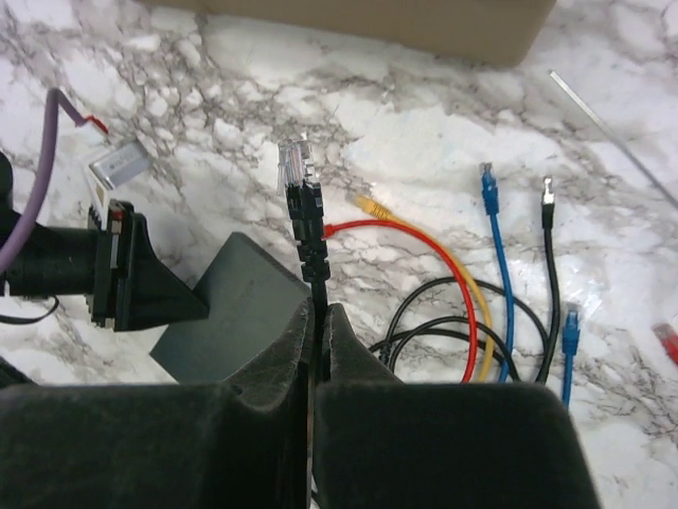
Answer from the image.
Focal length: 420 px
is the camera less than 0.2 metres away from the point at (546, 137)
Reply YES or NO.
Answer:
NO
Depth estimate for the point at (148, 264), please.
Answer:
Around 35.1 centimetres.
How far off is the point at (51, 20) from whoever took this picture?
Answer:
47.9 centimetres.
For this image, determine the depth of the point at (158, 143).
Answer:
The depth is 44.8 centimetres.
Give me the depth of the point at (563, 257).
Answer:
About 35.6 centimetres.
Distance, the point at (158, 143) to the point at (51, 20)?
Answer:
Just about 20.9 centimetres.
